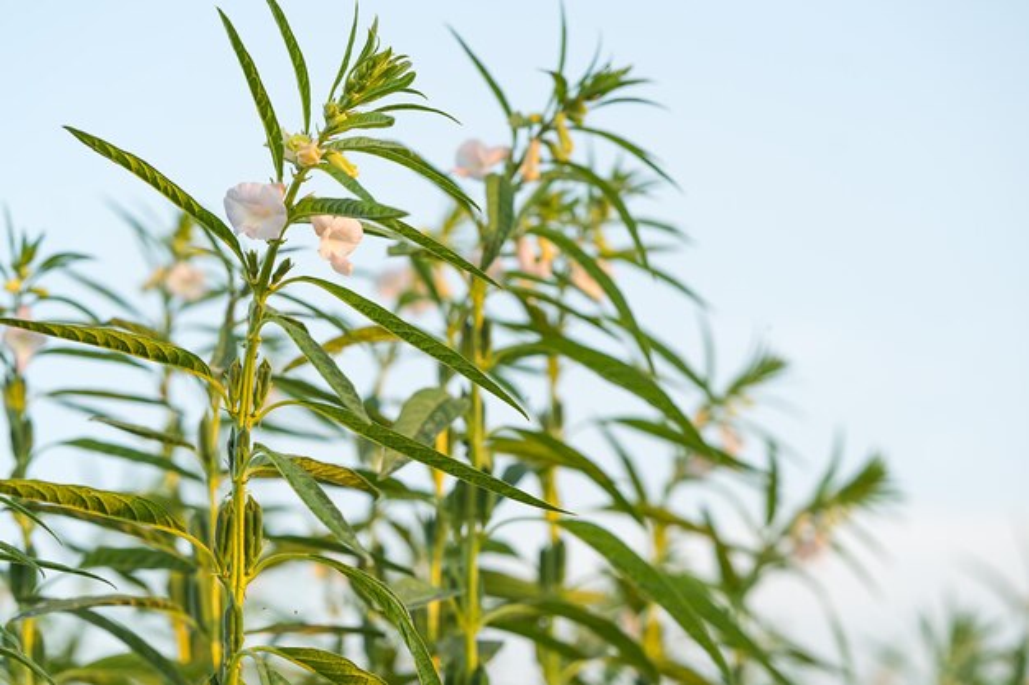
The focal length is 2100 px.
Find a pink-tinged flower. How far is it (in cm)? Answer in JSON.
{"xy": [257, 209], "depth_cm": 76.5}
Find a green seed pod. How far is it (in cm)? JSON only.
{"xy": [253, 534], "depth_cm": 76.9}
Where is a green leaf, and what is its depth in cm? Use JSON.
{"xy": [424, 455], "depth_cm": 74.3}
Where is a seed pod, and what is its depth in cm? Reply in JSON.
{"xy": [224, 533], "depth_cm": 76.3}
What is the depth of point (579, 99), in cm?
105.9
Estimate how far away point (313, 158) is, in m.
0.78
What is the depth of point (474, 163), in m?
1.05
